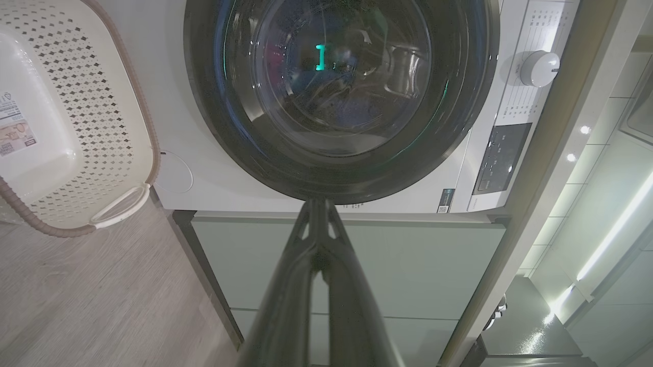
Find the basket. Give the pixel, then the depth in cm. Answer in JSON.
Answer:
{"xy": [97, 102], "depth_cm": 41.1}

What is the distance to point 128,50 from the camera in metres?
0.434

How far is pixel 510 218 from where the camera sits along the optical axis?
57.6 cm

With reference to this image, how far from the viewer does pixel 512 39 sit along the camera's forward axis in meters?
0.383

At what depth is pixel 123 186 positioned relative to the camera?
41.6 centimetres

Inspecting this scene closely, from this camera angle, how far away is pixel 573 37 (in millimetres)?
384

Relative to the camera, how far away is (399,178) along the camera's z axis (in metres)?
0.477

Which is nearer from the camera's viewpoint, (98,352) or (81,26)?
(81,26)

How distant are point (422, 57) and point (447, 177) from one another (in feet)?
0.795

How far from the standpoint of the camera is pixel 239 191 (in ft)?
1.873

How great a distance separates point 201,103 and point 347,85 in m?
0.258

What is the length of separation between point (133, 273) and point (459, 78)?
784mm

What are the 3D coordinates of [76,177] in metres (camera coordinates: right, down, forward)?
(-0.431, 0.002, 0.419)

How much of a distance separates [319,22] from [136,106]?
0.338 m

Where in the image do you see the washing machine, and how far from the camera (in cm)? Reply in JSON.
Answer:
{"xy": [204, 168], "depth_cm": 54.8}

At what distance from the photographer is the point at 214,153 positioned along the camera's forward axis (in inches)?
20.68

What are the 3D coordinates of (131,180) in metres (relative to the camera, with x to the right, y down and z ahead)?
(-0.334, 0.008, 0.427)

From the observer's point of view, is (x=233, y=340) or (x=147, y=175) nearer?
(x=147, y=175)

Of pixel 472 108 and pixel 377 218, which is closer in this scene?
pixel 472 108
